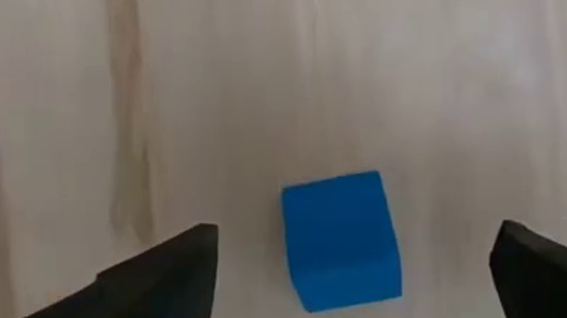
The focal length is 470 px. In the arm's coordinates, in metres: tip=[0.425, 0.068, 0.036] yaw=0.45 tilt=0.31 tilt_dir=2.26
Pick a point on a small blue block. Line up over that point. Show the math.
Small blue block: at (343, 241)
Going straight down, the gripper lands at: (358, 221)
Gap right in the image: about -0.004 m
Gap up in the image: about -0.005 m
Image right, in the arm's axes = (cos(yaw), sin(yaw)) = (cos(0.45), sin(0.45)) = (0.900, 0.435)
Image up, in the arm's axes = (-sin(yaw), cos(yaw)) = (-0.435, 0.900)
Move = gap right * image right + gap up * image up = -0.004 * (0.900, 0.435) + (-0.005) * (-0.435, 0.900) = (-0.001, -0.006) m
Goal = tip + move = (0.425, 0.068) + (-0.001, -0.006) = (0.424, 0.062) m
Length of the move = sqrt((-0.001)^2 + (-0.006)^2) = 0.006 m
Already lined up (within 0.02 m)? 0.006 < 0.02, so yes
